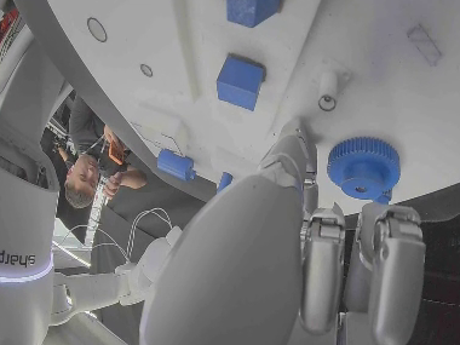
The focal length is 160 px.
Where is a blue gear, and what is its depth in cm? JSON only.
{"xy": [368, 168], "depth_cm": 9.8}
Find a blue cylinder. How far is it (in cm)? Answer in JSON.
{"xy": [180, 167], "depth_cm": 25.5}
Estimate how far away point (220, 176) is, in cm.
23.5
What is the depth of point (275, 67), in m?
0.074
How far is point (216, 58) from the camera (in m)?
0.080
